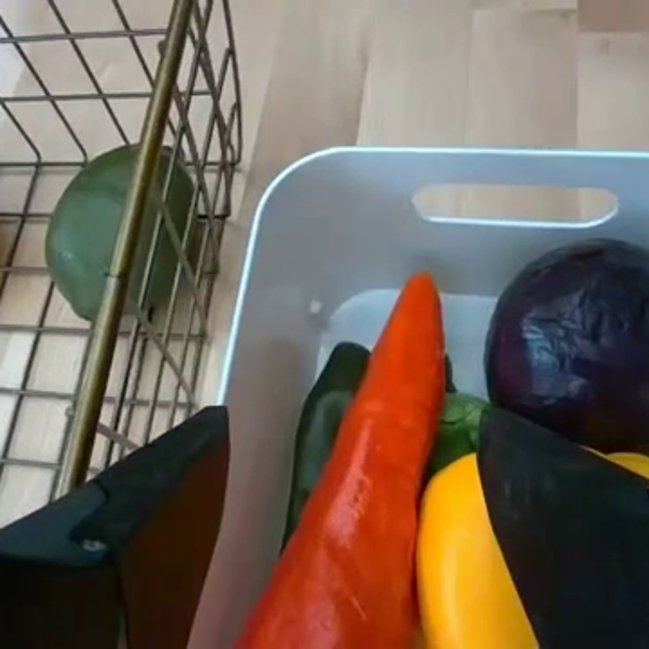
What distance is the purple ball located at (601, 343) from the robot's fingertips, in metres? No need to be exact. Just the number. 0.08
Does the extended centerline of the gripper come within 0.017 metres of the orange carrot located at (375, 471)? No.
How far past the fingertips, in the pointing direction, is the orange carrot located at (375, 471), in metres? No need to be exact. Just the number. 0.03
